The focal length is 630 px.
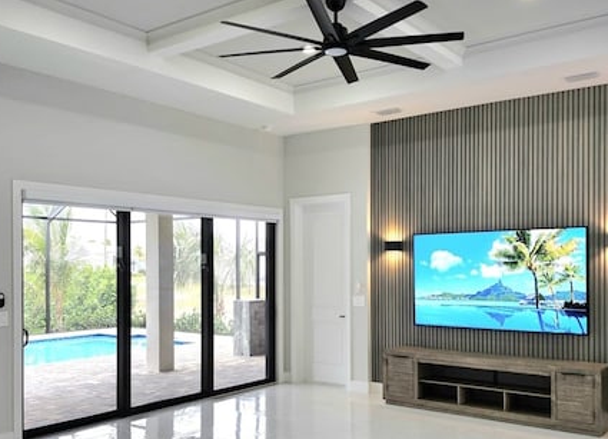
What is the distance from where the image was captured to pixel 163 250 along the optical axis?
20.8 feet

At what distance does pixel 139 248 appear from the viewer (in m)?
6.05

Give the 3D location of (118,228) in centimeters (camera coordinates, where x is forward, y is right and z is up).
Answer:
(591, -175, -8)

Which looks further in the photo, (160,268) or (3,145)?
(160,268)

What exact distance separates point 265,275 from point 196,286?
43.0 inches

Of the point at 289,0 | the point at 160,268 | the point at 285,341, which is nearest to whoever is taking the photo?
the point at 289,0

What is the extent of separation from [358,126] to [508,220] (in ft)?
6.68

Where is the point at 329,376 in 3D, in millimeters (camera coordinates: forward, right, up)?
(7446, 306, -1877)

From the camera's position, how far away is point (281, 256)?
25.1 ft

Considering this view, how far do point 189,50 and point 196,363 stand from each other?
3305 mm

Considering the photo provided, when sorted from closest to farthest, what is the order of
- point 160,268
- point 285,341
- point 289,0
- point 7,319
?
point 289,0
point 7,319
point 160,268
point 285,341

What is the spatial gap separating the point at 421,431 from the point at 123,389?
108 inches

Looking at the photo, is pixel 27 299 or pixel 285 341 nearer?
pixel 27 299

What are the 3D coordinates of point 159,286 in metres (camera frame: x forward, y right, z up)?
(6.26, -1.44, -0.67)

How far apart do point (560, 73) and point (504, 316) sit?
223 centimetres

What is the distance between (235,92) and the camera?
237 inches

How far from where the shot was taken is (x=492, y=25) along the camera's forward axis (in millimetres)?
4939

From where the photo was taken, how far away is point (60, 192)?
5.33 meters

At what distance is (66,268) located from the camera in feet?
18.0

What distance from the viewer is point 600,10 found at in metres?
4.67

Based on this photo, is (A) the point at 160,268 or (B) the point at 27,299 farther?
(A) the point at 160,268

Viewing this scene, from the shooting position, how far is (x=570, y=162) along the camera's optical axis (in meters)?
5.81

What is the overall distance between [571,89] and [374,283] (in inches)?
110
